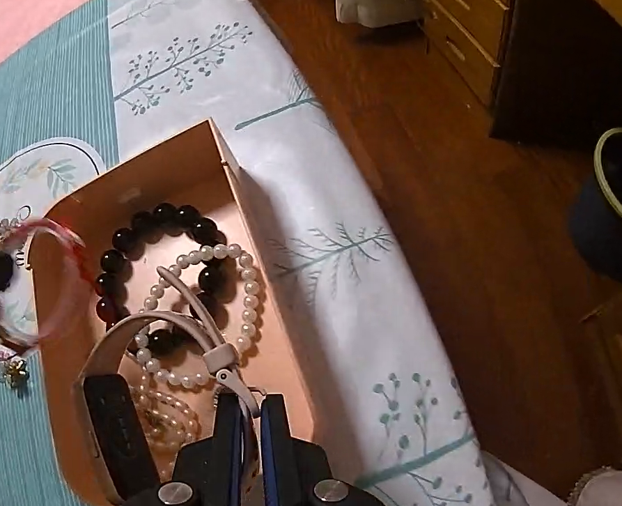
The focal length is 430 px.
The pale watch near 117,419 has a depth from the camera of fifteen centimetres.
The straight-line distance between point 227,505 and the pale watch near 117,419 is ten centimetres.
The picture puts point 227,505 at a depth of seven centimetres.
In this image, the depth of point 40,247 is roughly twenty-two centimetres.
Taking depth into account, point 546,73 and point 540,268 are forty-four centimetres apart.
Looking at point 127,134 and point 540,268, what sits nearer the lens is point 127,134.
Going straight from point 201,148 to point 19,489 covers twenty-five centimetres.
